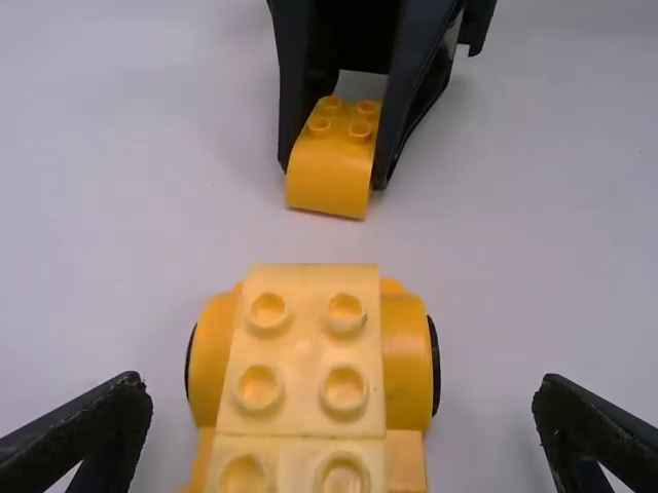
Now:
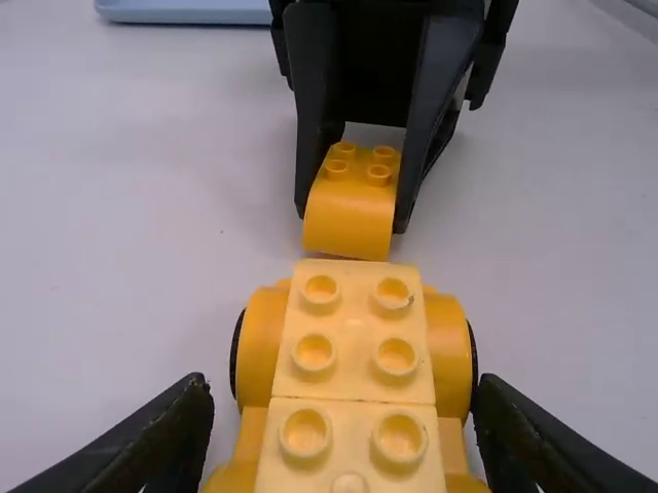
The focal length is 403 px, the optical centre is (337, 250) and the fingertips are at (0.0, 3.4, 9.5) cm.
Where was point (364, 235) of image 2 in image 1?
[342, 194]
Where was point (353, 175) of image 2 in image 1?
[334, 132]
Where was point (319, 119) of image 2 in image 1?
[301, 75]
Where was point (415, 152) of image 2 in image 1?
[394, 113]
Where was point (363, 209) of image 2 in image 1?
[341, 169]
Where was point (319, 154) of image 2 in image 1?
[303, 111]
